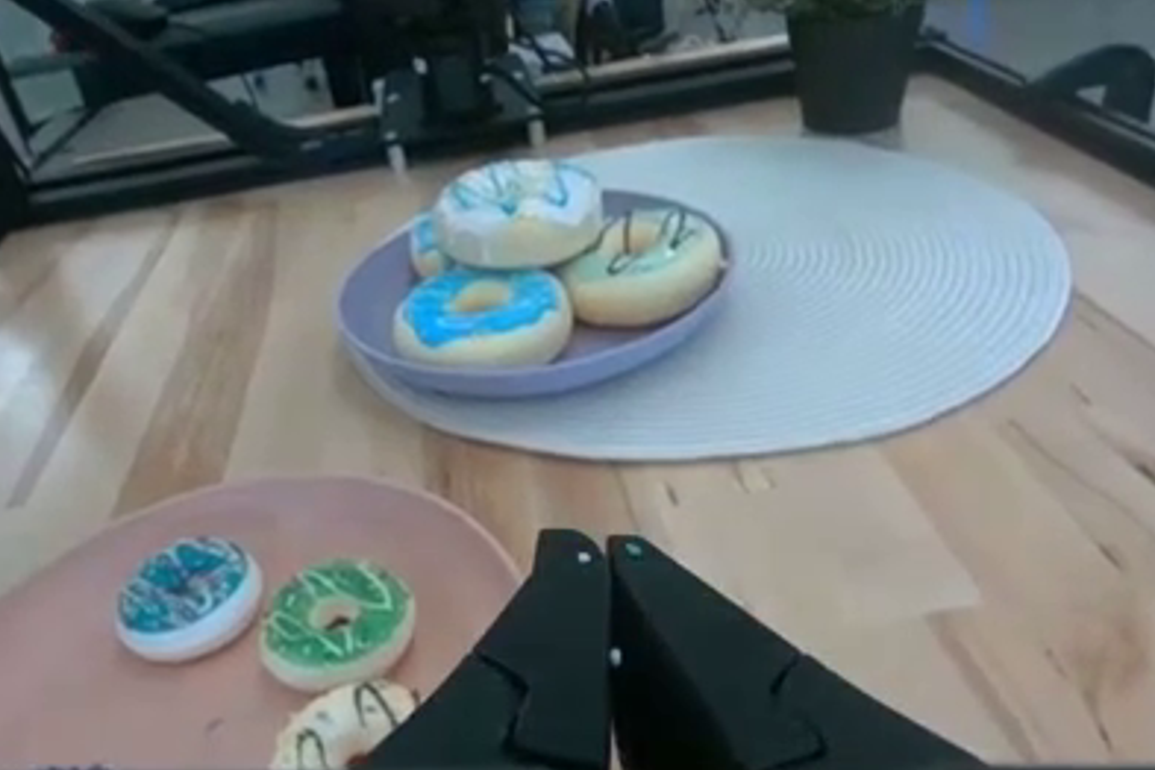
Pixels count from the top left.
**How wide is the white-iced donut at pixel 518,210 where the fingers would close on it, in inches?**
approximately 3.0 inches

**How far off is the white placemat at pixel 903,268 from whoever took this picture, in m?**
approximately 0.473 meters

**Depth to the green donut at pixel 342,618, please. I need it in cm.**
approximately 29.8 centimeters

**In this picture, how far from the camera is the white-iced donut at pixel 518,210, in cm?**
approximately 43.7 centimeters

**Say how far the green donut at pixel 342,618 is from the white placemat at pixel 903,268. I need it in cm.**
approximately 33.3 centimeters

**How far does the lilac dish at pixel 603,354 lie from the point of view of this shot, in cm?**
approximately 40.3 centimeters

